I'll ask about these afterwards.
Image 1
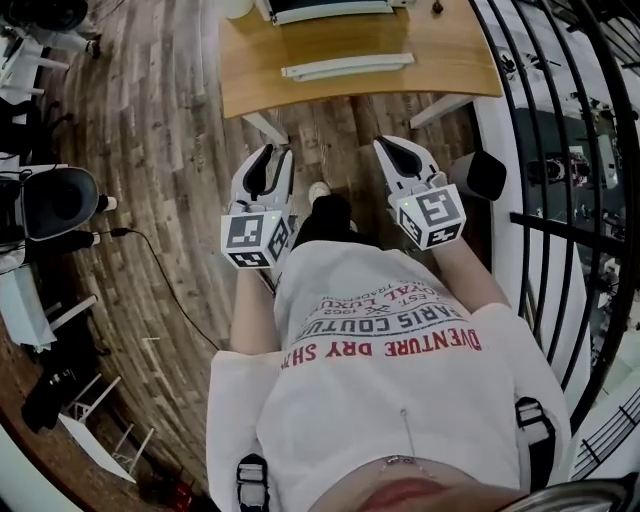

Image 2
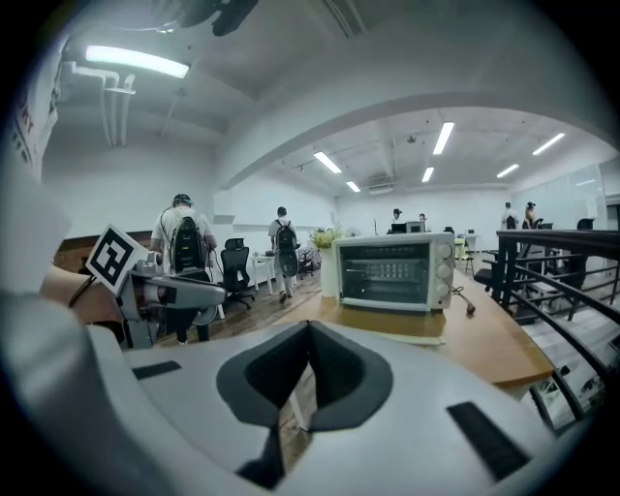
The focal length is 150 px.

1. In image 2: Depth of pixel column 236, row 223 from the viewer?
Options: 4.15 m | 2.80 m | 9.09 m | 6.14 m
2.80 m
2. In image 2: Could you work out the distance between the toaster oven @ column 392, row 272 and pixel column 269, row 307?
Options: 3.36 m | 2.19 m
2.19 m
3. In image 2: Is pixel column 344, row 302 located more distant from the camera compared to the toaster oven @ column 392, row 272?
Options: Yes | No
Yes
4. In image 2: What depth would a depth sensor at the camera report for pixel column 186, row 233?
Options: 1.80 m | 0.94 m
0.94 m
